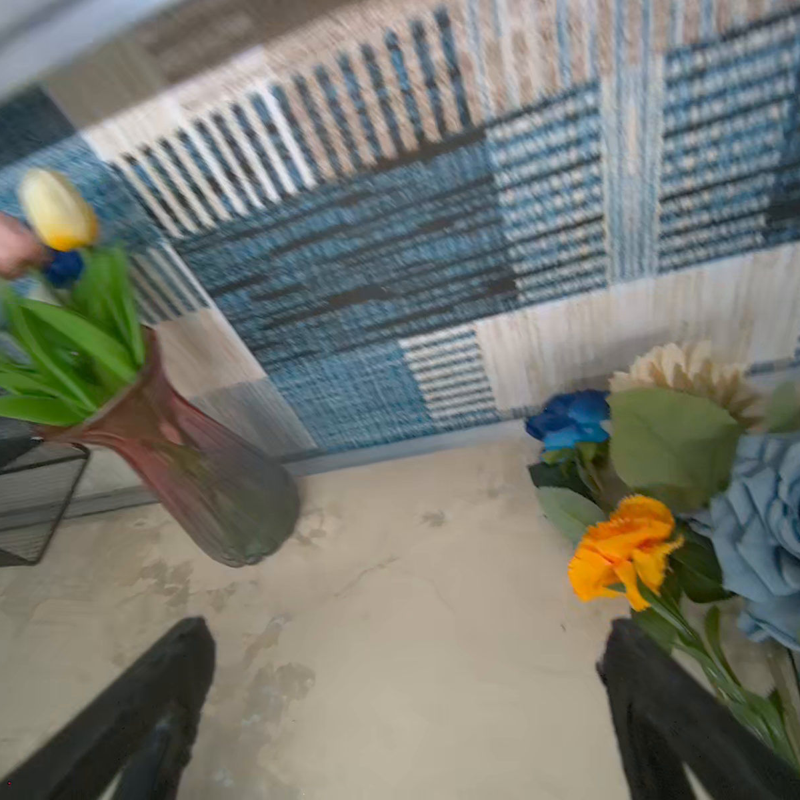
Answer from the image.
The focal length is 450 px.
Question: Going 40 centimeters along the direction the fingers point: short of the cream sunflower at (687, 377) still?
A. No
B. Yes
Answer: A

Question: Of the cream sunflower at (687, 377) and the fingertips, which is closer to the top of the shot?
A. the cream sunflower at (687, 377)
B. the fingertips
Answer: A

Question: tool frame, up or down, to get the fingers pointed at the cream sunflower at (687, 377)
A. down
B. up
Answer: A

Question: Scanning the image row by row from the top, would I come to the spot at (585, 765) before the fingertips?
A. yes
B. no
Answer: B

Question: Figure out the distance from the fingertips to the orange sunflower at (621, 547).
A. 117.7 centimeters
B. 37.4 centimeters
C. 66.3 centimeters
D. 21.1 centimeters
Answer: D

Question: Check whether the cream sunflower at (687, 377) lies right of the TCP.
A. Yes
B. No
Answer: A

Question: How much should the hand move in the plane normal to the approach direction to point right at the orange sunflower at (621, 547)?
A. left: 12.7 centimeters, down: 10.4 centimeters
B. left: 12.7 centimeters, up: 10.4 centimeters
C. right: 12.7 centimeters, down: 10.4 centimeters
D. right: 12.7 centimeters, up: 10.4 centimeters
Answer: C

